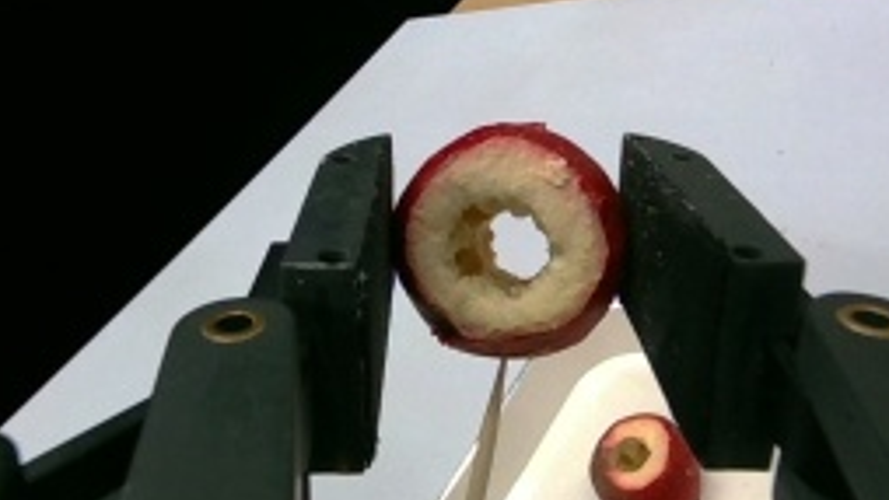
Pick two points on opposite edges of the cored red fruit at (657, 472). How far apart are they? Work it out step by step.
True size ~ 2.8 cm
Edges: (589, 472), (698, 472)
Apparent size = 698 - 589 = 109 px
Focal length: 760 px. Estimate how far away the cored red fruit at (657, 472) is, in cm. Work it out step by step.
Depth = focal length * true size / apparent size = 760 * 2.8 / 109 = 19.5 cm
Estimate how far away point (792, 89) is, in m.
0.31
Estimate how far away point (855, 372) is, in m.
0.06
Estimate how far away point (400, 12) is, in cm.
145.5
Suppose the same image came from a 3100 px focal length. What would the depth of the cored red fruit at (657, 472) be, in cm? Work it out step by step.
Depth = focal length * true size / apparent size = 3100 * 2.8 / 109 = 79.6 cm
